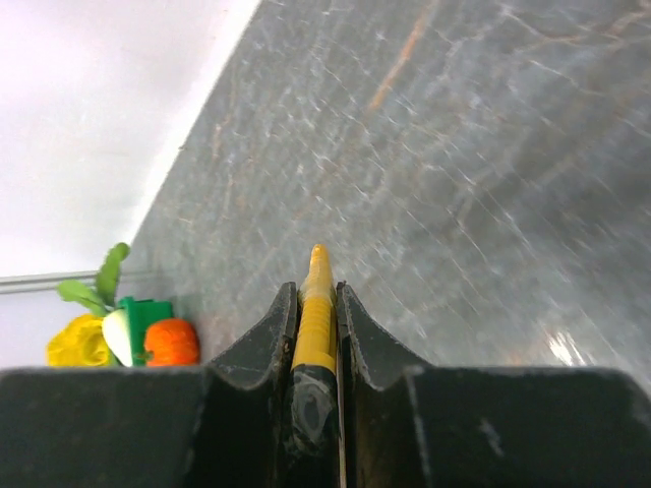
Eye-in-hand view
In this image, the point at [50, 318] is behind the point at [338, 254] by roughly 0.557 m.
The point at [50, 35] sits 0.350 m from the camera.
The depth of the point at [34, 33] is 0.344 m.
Going straight from the point at [168, 187] to the point at [50, 35] covers 0.235 m.
Comparing how far the point at [176, 117] and the point at [124, 32] are from the camera, the farther is the point at [176, 117].
distance from the point at [338, 254] to the point at [34, 33] is roughly 0.333 m
